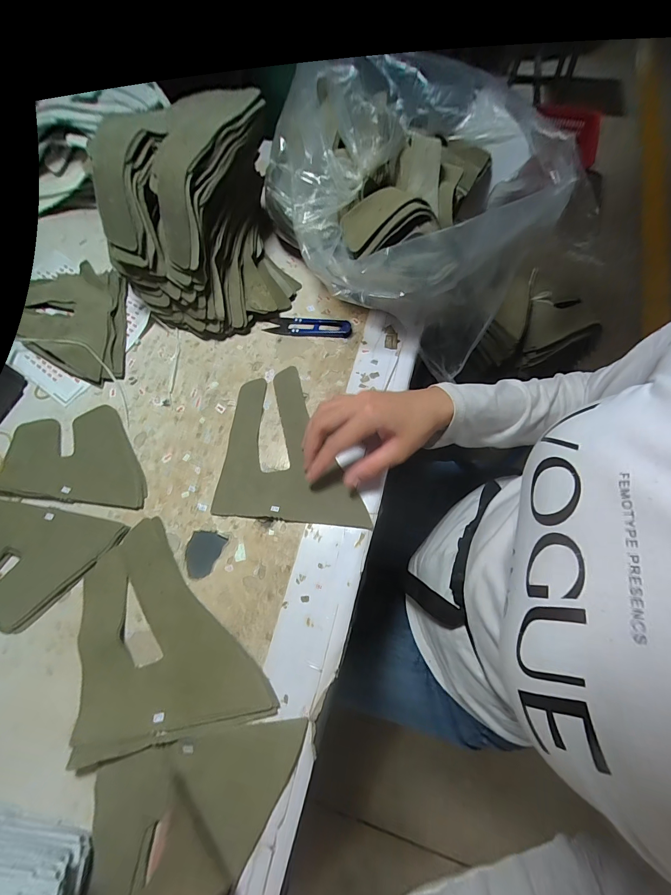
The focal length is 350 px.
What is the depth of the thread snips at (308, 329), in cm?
40.1
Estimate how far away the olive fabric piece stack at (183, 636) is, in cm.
28.6
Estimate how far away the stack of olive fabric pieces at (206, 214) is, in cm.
36.6
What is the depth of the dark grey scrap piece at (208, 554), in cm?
31.7
